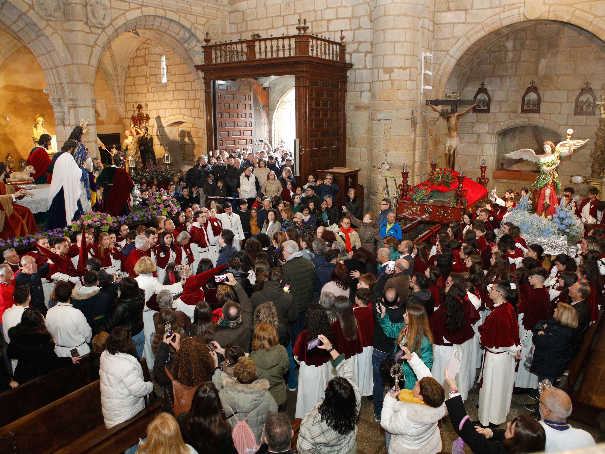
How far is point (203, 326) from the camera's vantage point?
13.4 ft

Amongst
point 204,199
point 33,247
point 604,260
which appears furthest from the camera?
point 204,199

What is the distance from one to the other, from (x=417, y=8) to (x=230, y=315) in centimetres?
988

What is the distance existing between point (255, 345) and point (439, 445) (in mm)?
1546

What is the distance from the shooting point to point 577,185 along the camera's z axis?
510 inches

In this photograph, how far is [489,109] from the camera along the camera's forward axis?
45.2 ft

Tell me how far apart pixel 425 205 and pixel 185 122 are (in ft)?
29.7

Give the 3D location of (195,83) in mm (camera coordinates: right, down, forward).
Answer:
(-3435, -4606, 14817)

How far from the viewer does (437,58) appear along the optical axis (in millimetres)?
12082

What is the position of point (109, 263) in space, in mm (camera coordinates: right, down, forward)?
(-2644, 506, 6329)

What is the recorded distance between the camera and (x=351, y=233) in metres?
7.13

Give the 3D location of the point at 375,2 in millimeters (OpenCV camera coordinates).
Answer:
(1849, -5687, 11736)

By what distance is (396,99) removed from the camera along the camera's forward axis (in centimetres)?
1160

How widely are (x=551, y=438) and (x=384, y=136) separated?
9809mm

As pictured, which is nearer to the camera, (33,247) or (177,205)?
(33,247)

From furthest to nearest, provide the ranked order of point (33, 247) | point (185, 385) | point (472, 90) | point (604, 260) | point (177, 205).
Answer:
point (472, 90), point (177, 205), point (33, 247), point (604, 260), point (185, 385)

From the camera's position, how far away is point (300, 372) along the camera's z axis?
13.9 ft

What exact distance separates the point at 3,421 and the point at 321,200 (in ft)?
23.0

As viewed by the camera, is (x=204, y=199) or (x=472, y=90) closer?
(x=204, y=199)

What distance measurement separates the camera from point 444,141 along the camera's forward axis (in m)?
13.8

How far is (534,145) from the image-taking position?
1380cm

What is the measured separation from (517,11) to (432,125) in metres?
3.31
